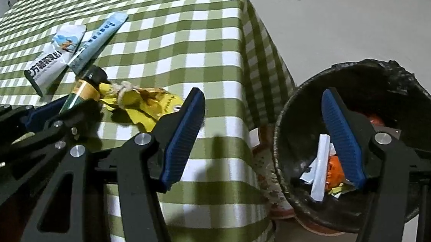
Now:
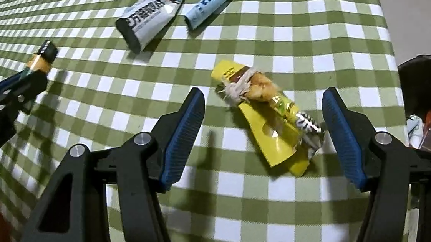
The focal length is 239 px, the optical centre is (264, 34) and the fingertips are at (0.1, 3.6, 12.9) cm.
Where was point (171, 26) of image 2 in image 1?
[66, 72]
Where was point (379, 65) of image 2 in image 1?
[213, 93]
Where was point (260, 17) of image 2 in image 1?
[123, 57]
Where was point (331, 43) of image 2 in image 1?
[169, 75]
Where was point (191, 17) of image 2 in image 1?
[71, 65]
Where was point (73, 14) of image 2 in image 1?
[5, 68]
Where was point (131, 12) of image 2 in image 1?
[33, 64]
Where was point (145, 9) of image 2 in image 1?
[44, 60]
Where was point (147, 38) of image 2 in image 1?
[46, 84]
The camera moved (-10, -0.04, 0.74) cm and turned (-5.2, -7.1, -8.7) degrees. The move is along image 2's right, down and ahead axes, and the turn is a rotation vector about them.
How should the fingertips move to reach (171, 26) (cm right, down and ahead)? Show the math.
Same point in image 1: (66, 72)
Lens distortion: too large to triangulate
Estimated depth ≈ 19.5 cm
Right of the camera ≈ -8.0 cm
Down from the camera ≈ -0.7 cm
Offset = (right, down, depth) - fingertips = (-8.0, -0.7, 19.5) - (0.1, 3.6, 12.9) = (-8.1, -4.3, 6.6) cm
Would the fingertips close on that exact spot? no
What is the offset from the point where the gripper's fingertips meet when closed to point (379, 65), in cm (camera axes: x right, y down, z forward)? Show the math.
Same point in image 1: (213, 93)
Lens distortion: too large to triangulate
Estimated depth ≈ 15.2 cm
Right of the camera ≈ 8.1 cm
Down from the camera ≈ 2.2 cm
Offset = (right, down, depth) - fingertips = (8.1, 2.2, 15.2) - (0.1, 3.6, 12.9) = (8.0, -1.4, 2.3) cm
Would the fingertips close on that exact spot? no
